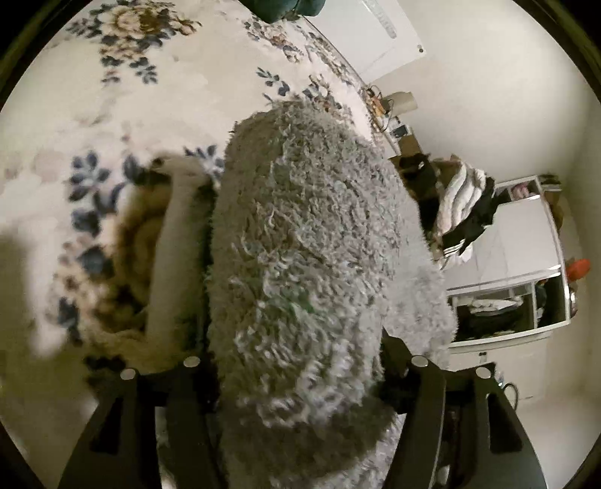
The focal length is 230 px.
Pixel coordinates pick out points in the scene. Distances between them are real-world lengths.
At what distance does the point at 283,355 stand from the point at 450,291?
8.485 feet

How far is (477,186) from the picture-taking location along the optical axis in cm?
130.6

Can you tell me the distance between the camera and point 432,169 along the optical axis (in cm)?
136.9

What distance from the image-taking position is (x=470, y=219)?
1388 millimetres

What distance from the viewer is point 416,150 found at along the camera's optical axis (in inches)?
54.93

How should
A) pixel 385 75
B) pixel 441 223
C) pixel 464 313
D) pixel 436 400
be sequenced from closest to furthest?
pixel 436 400 → pixel 385 75 → pixel 441 223 → pixel 464 313

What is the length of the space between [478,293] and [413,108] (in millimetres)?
1893

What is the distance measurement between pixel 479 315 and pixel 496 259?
0.609 meters

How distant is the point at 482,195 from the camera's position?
4.380 feet

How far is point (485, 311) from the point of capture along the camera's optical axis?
1.790m

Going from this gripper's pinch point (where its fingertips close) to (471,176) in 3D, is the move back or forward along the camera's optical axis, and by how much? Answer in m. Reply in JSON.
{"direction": "forward", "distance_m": 1.191}

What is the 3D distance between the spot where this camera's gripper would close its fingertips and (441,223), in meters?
1.645

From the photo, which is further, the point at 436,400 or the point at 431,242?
the point at 431,242

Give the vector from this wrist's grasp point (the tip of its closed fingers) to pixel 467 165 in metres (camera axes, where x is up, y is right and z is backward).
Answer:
(0.736, 1.287, -1.235)

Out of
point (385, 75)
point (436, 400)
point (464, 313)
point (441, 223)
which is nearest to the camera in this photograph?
point (436, 400)

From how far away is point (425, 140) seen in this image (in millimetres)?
1546

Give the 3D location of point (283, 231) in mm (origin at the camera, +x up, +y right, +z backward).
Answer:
(8, -7, -83)

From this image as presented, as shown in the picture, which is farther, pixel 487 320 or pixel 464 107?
pixel 487 320

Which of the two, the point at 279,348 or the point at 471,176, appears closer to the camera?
the point at 279,348

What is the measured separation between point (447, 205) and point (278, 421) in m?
1.766

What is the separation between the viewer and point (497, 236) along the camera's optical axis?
70.46 inches

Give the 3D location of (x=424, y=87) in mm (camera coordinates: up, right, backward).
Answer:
(1104, 799, -1058)

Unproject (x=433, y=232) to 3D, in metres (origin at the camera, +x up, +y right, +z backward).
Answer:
(0.167, 0.968, -1.511)

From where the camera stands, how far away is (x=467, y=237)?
4.619 feet

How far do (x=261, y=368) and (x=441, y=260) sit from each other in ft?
5.736

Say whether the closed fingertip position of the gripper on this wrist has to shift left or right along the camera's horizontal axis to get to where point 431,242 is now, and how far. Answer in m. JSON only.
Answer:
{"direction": "right", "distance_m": 0.940}

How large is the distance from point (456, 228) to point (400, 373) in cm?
171.2
